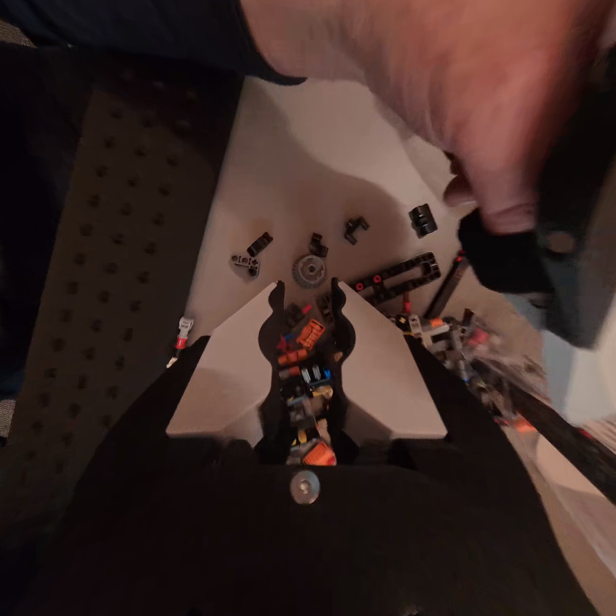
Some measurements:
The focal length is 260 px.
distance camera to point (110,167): 0.184 m.
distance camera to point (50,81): 0.265 m.
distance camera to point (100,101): 0.182 m.
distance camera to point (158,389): 0.073 m.
